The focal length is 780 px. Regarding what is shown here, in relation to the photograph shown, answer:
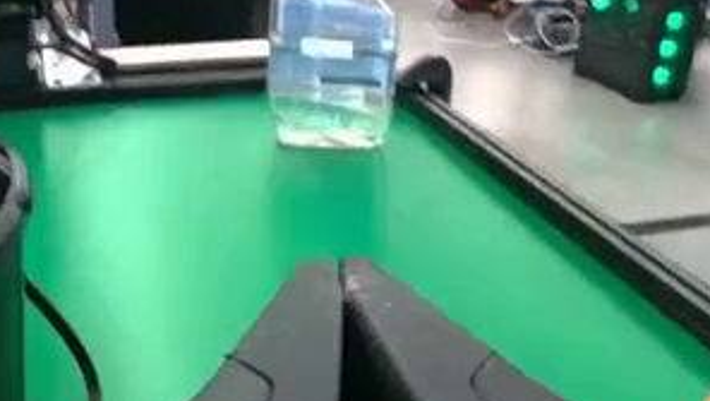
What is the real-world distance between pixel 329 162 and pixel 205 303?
0.715 ft

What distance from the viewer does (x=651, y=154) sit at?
2.925 m

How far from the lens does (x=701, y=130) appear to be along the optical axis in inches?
125.02

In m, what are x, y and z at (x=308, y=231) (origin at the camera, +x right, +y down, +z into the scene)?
(-0.032, 0.020, 0.519)

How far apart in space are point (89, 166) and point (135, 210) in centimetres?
8.5

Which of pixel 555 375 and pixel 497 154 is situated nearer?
pixel 555 375

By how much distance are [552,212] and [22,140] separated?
0.413 meters

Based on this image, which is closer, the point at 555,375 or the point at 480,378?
the point at 480,378

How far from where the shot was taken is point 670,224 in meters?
2.446

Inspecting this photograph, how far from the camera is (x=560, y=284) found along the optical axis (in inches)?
19.01

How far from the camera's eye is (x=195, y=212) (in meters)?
0.531

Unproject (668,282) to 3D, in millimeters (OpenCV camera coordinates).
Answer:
(173, 45, 464)

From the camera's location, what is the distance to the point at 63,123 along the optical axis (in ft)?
2.137

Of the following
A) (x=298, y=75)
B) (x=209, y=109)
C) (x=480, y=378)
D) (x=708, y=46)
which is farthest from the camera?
(x=708, y=46)

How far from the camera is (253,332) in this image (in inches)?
3.17

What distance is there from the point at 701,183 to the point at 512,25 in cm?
182.5

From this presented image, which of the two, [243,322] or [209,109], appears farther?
[209,109]

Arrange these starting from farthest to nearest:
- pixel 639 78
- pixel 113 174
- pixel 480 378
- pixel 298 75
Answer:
pixel 639 78
pixel 298 75
pixel 113 174
pixel 480 378

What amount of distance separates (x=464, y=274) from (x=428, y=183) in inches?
5.03

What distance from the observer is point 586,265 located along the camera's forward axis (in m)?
0.506

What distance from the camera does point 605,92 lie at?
355.7 centimetres

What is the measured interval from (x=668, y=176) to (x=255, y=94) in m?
2.303

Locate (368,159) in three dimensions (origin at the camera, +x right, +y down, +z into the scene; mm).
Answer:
(8, -33, 628)
